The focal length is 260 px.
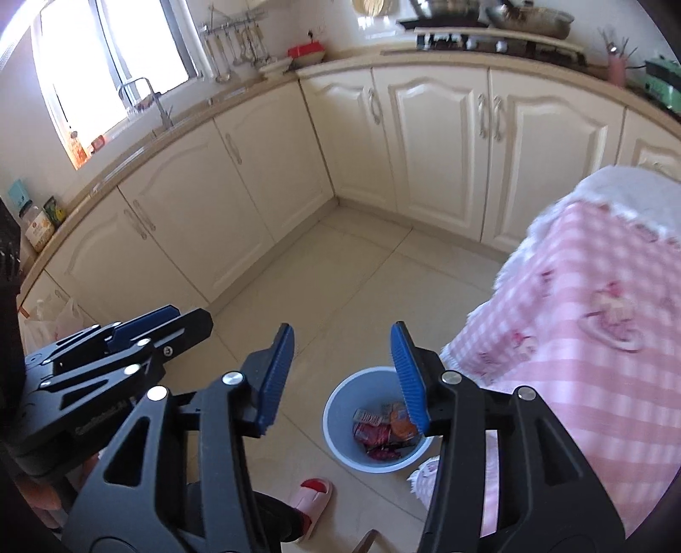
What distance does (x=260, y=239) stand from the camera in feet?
3.83

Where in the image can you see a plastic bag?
(55, 320)

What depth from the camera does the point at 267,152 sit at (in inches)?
39.53

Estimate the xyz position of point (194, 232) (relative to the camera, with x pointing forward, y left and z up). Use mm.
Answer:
(907, 575, 117)

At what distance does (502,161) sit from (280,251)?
104.6 centimetres

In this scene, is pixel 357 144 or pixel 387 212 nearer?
pixel 357 144

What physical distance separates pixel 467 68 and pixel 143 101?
133.6cm

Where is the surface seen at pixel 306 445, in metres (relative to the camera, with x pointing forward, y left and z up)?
(0.677, 0.112, -0.574)

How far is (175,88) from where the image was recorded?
39.54 inches

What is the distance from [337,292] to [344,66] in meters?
0.89

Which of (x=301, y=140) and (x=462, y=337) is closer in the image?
(x=462, y=337)

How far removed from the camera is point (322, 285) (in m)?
1.11

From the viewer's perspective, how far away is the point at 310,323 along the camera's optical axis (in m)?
0.99

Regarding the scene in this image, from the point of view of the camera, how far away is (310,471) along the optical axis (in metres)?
0.61

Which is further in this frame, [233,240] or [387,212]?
[387,212]

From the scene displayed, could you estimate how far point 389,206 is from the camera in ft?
3.88

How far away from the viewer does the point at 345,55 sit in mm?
1238

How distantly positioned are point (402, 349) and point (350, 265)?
1041 millimetres
